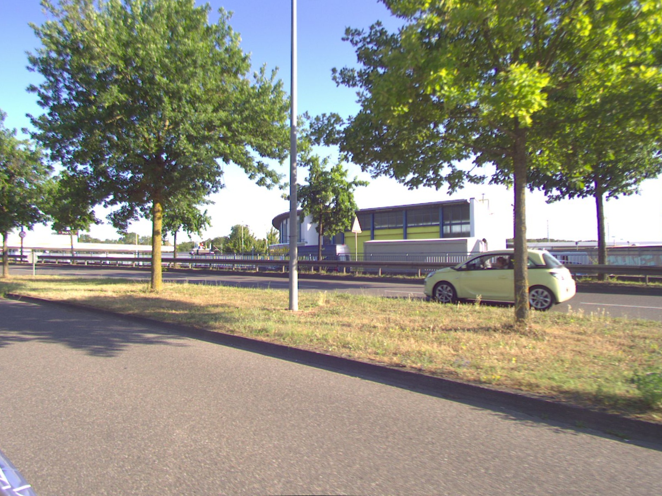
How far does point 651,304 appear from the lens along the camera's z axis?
1078 cm

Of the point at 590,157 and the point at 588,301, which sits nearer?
the point at 590,157

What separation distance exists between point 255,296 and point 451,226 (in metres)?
24.0

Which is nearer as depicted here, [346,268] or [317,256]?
[346,268]

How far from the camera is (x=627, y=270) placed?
9.17 metres

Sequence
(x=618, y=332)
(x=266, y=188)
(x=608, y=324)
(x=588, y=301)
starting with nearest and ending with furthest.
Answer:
(x=618, y=332) → (x=608, y=324) → (x=588, y=301) → (x=266, y=188)

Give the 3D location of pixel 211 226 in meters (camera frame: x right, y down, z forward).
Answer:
(-8.55, -1.47, 29.25)

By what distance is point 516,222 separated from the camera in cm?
677

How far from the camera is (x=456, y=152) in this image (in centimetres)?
609

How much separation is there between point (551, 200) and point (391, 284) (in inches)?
269

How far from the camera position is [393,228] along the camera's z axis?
35.5 meters

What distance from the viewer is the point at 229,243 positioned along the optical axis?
54.1 metres

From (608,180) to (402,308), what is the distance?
32.4ft

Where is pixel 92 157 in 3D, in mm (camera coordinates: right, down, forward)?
(-8552, -3156, 14508)

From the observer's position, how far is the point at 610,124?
620cm

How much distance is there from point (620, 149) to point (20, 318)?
12.2 metres

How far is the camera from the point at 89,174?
564 inches

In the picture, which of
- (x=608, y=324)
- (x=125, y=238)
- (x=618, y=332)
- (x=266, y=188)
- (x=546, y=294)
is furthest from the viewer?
(x=125, y=238)

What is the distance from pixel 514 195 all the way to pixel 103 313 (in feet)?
28.9

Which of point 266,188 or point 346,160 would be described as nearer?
point 346,160

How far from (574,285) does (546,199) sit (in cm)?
814

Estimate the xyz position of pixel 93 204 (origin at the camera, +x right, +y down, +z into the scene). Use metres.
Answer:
(-7.66, -1.35, 13.01)

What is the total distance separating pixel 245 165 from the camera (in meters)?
11.4
